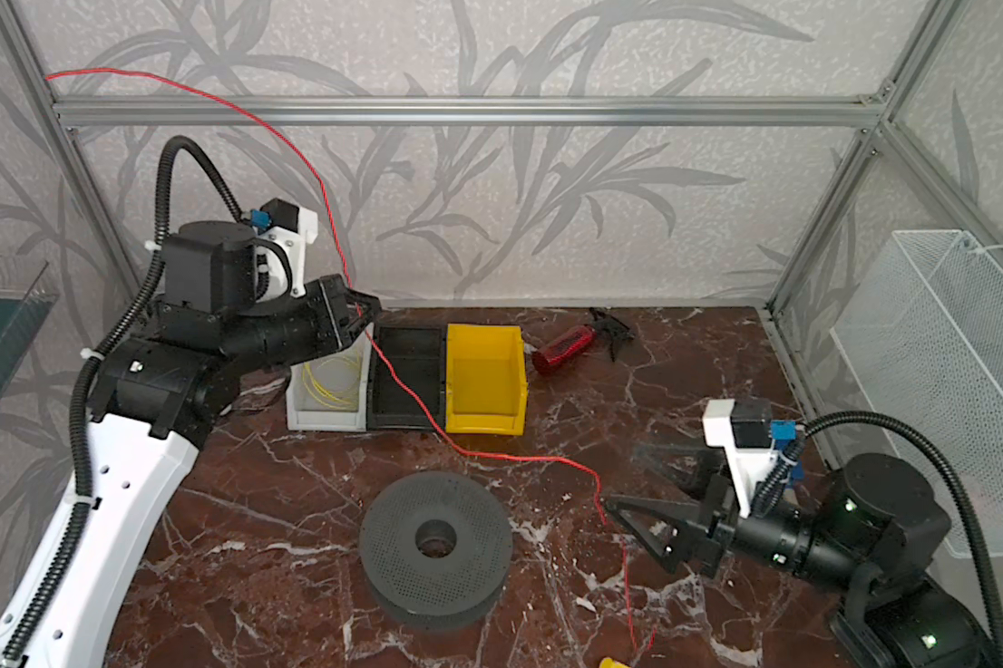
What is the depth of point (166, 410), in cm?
45.0
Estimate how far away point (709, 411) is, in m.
0.534
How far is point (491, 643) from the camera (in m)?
0.853
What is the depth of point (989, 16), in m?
0.809
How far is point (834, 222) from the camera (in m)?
1.100
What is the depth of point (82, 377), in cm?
47.4
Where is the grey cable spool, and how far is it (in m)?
(404, 583), 0.837 m
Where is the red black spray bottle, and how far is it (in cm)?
(558, 347), 112.6 cm
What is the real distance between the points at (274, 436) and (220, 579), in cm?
23.5
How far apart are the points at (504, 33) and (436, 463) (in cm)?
62.1
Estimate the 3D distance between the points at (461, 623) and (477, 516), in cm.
13.7
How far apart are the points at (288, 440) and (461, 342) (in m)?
0.317
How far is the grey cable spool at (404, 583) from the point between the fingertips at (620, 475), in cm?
35.0
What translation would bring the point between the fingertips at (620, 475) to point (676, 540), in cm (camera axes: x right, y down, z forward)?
2.8, 4.4, -6.2
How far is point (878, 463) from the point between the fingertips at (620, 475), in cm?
20.0
